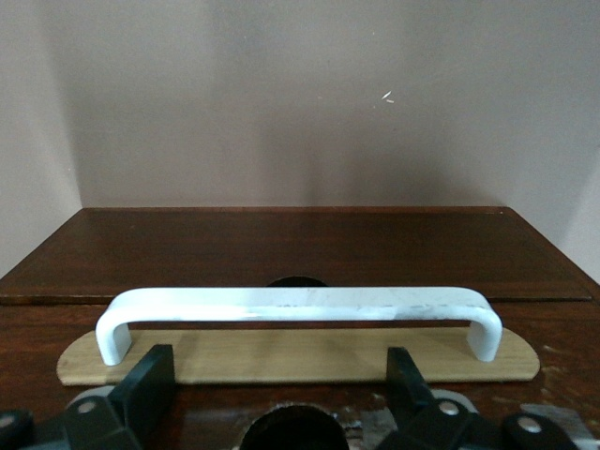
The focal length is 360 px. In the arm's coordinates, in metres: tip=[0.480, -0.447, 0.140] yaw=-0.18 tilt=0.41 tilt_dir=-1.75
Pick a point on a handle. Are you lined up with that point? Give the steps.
Handle: pixel (148, 304)
Going straight down, the gripper lands at: (280, 366)
Error right in the image ≈ -0.050 m
Error up in the image ≈ 0.040 m
Image right, in the arm's axes = (cos(yaw), sin(yaw)) = (cos(-0.18), sin(-0.18)) = (0.984, -0.179)
Image up, in the arm's axes = (-sin(yaw), cos(yaw)) = (0.179, 0.984)
Move = error right × image right + error up × image up = -0.050 × (0.984, -0.179) + 0.040 × (0.179, 0.984) = (-0.042, 0.048) m
Goal = tip + move = (0.480, -0.447) + (-0.042, 0.048) = (0.438, -0.399) m
Distance to move = √((-0.042)² + 0.048²) = 0.064 m
Lined up (within 0.02 m)? 0.064 ≥ 0.02, so no
